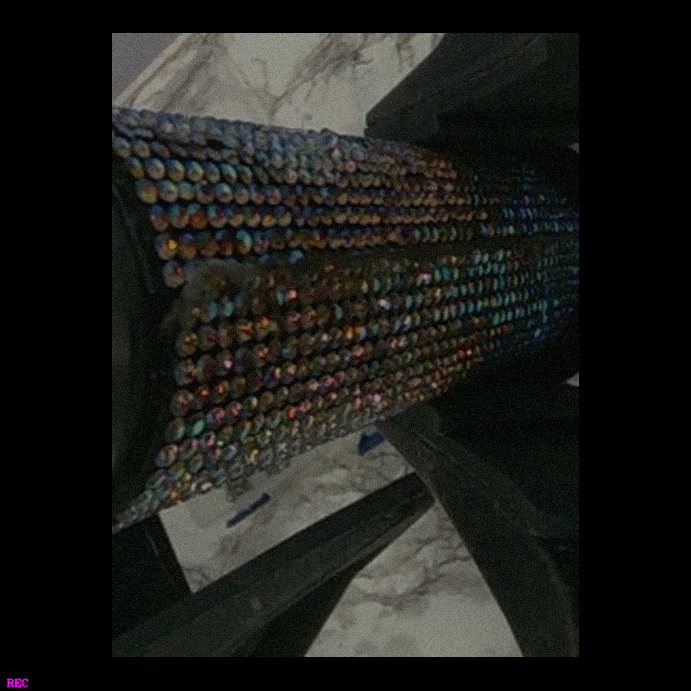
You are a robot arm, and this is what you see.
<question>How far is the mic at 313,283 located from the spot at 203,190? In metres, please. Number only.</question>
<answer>0.014</answer>
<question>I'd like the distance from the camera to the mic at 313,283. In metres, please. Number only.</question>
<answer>0.080</answer>
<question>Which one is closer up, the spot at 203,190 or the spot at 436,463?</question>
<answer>spot at 203,190</answer>
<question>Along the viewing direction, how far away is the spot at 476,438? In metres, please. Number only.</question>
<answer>0.106</answer>
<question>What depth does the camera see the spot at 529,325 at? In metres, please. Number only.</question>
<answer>0.119</answer>
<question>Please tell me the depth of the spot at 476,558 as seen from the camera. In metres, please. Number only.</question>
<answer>0.099</answer>
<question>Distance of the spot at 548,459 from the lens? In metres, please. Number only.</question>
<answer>0.098</answer>
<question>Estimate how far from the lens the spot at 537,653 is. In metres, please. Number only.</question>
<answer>0.082</answer>
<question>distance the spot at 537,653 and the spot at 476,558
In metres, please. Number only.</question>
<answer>0.018</answer>
